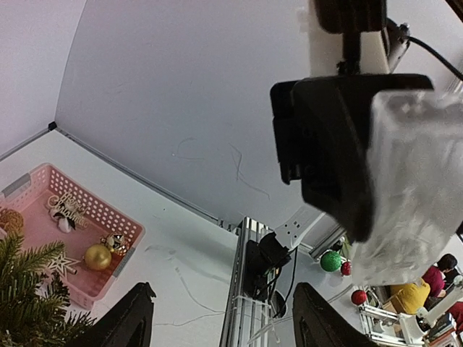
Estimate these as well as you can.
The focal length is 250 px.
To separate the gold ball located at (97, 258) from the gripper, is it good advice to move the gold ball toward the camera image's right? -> no
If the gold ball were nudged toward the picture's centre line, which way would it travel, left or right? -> right
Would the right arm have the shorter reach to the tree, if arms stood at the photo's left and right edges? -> no
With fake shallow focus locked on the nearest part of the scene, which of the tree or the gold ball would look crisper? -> the tree
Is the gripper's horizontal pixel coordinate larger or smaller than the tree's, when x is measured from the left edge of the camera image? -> larger
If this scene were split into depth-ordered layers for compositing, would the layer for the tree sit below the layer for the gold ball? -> no
